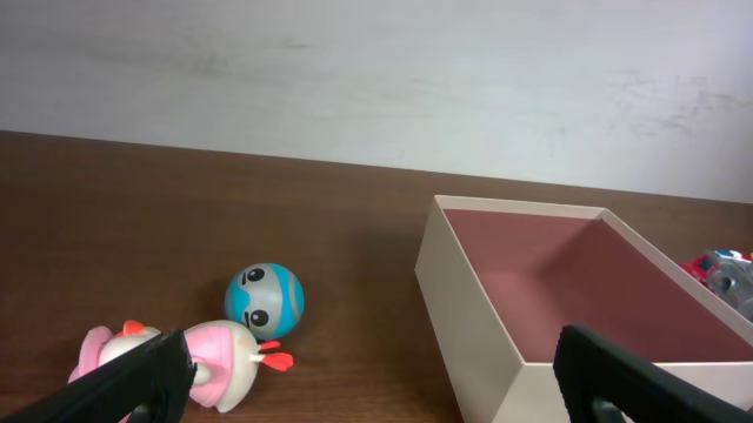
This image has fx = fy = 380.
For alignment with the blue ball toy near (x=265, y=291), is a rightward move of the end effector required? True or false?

false

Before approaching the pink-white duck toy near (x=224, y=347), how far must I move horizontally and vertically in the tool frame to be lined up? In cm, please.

9.4 cm left, 10.5 cm down

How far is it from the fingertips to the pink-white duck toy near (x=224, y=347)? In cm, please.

~17.4 cm

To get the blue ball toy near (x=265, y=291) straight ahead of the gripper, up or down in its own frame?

down

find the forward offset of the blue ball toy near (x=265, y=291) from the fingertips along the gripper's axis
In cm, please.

~14.8 cm

